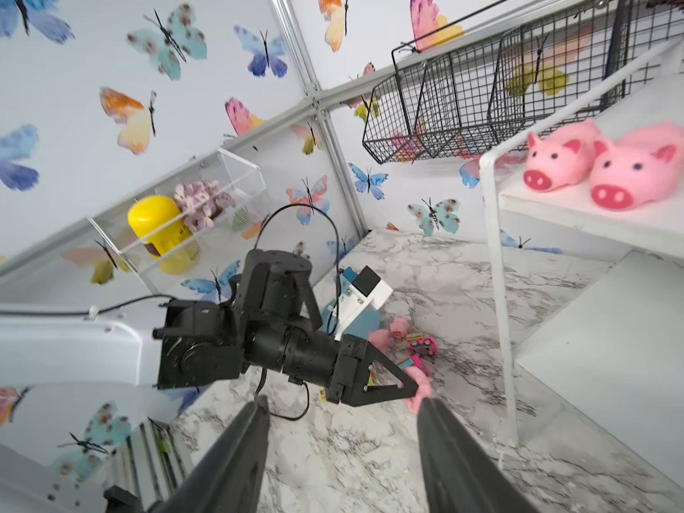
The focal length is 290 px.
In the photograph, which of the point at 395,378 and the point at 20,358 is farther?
the point at 395,378

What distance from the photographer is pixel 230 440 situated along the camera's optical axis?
7.6 centimetres

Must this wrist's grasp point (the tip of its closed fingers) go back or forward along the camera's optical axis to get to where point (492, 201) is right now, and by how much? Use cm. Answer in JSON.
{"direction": "forward", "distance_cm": 10.6}

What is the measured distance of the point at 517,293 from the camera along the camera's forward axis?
0.545m

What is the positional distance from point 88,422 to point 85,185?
43.4 cm

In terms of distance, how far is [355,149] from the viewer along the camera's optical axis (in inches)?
31.30

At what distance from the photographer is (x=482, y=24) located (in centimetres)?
45.3

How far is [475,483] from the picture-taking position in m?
0.064

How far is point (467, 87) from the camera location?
1.671 ft

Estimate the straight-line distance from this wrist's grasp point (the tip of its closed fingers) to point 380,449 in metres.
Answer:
0.395

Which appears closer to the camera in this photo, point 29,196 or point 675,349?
point 675,349

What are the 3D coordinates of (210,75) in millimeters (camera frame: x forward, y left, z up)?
(625, 291, 373)

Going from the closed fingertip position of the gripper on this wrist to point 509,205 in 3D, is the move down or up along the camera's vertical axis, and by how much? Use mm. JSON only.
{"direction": "up", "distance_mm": 82}

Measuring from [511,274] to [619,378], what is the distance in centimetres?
36.4

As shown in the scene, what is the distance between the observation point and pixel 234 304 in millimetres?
330

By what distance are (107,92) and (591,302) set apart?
0.799 meters

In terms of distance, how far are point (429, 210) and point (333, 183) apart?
0.303m

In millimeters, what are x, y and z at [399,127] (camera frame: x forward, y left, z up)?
(654, -131, 273)

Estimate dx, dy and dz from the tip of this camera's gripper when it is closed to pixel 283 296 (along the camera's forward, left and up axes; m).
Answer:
(0.189, 0.057, 0.013)

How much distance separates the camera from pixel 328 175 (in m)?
0.865

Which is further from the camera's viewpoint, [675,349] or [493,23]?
[493,23]

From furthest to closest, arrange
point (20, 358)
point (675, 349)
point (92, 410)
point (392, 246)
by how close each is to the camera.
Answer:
point (392, 246) → point (92, 410) → point (675, 349) → point (20, 358)

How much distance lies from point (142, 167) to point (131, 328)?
1.521 ft

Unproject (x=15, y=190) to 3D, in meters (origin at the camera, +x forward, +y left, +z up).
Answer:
(0.461, 0.541, 0.103)

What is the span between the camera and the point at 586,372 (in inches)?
10.08

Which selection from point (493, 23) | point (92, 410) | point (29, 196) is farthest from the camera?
point (92, 410)

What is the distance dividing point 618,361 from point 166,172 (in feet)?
2.457
